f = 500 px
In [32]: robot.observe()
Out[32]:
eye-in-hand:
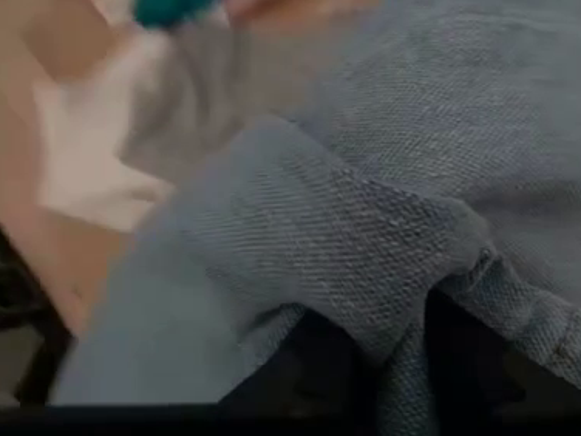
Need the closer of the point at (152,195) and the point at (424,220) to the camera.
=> point at (424,220)
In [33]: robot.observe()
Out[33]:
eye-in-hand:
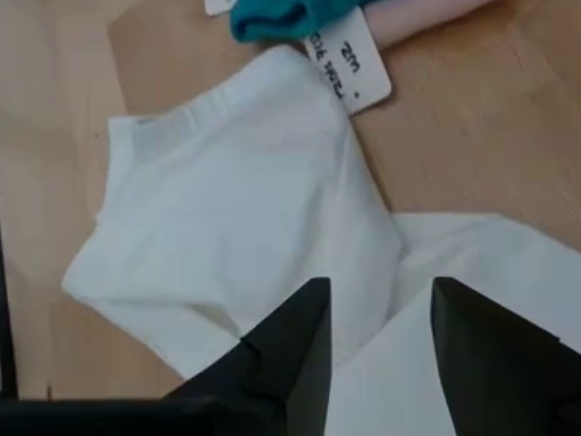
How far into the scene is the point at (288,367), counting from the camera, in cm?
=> 6.7
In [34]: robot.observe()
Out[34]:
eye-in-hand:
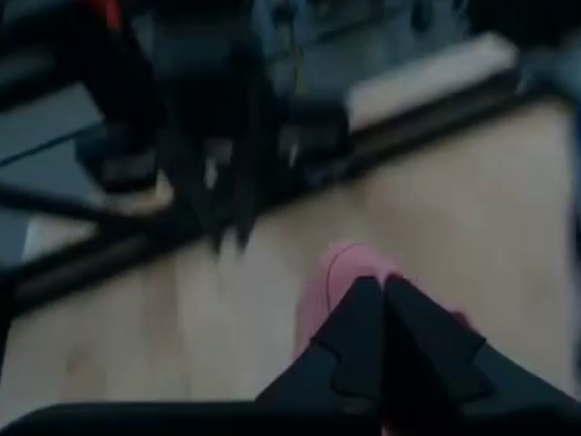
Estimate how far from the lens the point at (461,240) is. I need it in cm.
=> 51.6
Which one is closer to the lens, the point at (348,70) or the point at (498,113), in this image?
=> point at (498,113)
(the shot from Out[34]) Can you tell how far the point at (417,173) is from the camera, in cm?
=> 60.5
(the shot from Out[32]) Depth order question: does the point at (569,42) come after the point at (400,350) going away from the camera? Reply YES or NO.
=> YES
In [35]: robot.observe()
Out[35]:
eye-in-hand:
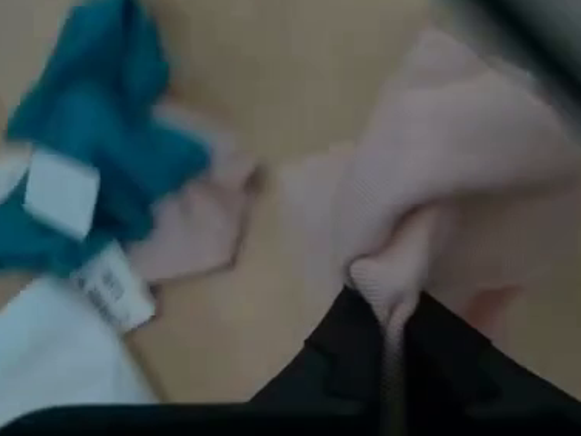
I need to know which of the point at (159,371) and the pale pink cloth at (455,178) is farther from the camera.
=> point at (159,371)
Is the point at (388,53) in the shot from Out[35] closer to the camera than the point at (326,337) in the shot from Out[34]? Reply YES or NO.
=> NO
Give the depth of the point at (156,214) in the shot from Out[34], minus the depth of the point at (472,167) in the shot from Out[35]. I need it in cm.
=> 52.3
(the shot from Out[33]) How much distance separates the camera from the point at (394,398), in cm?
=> 19.9
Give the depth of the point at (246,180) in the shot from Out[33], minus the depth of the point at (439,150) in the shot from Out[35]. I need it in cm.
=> 14.6
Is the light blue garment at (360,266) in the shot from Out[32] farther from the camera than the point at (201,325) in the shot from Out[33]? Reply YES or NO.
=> NO
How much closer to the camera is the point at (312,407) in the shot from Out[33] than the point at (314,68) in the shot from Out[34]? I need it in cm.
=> 221.7
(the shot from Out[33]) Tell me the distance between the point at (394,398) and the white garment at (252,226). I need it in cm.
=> 9.4
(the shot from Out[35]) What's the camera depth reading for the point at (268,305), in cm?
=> 28.4
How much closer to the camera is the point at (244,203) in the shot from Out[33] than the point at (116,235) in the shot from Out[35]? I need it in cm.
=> 5.6
